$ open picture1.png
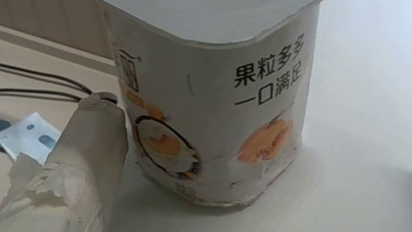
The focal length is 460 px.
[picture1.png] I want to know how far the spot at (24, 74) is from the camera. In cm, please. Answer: About 94.6cm.
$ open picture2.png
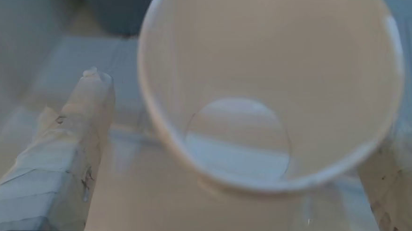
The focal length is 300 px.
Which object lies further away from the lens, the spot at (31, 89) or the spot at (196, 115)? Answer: The spot at (31, 89) is further away.
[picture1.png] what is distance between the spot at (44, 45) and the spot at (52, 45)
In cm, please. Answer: Just about 1.9cm.
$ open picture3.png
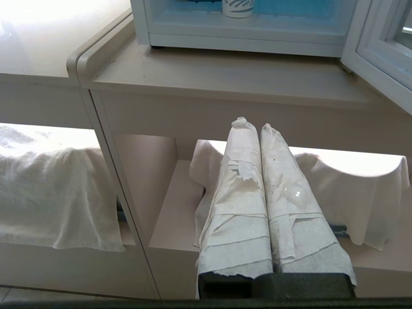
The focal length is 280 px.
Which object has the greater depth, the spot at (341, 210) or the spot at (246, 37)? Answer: Looks like the spot at (341, 210).
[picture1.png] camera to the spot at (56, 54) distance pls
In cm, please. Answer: I'd estimate 97.6cm.
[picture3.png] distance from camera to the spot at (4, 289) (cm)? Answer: It's about 112.7cm away.
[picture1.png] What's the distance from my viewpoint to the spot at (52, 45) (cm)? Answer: Its depth is about 98.2cm.
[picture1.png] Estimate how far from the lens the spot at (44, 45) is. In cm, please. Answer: The camera is 98.6cm from the spot at (44, 45).
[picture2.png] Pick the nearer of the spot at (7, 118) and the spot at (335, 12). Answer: The spot at (335, 12) sits closer.
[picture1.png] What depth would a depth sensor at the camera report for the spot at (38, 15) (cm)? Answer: About 95.9cm.
